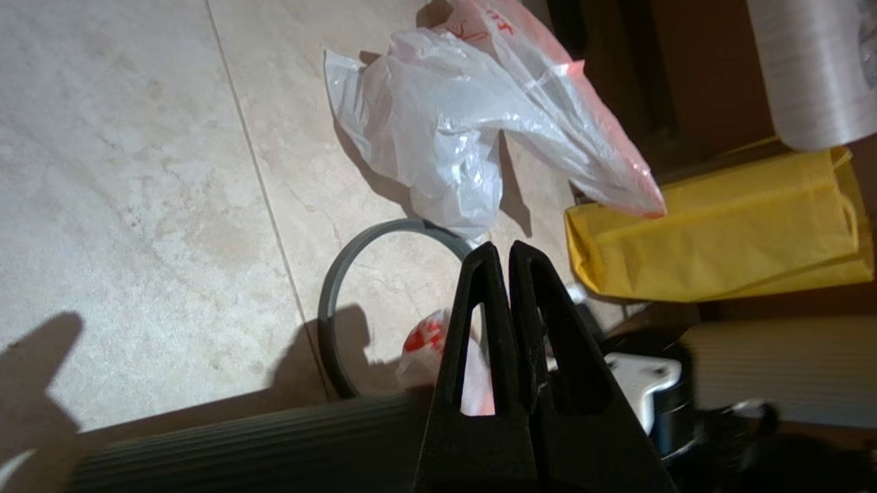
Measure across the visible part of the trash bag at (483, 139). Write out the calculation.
Actual size ≈ 23.3 cm
Opposite edges: (409, 187), (584, 76)
Size in the image = √((584 - 409)² + (187 - 76)²) = 207 px
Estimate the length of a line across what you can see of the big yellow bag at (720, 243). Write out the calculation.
Actual size ≈ 18.0 cm
Opposite edges: (711, 173), (727, 298)
Size in the image = √((727 - 711)² + (298 - 173)²) = 126 px
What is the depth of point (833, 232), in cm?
60.6
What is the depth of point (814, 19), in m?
0.538
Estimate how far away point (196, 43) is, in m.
0.502
